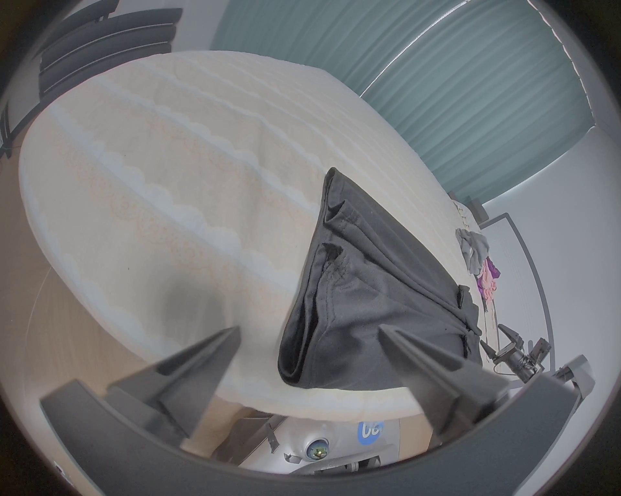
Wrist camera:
[INFO] farther object (the surface at (272, 183) | the surface at (190, 277)): the surface at (272, 183)
[INFO] farther object (the surface at (326, 196) | the surface at (179, 168)): the surface at (326, 196)
[INFO] farther object (the surface at (407, 283) | the surface at (434, 247)): the surface at (434, 247)
[INFO] the surface at (350, 193) observed depth: 20 centimeters
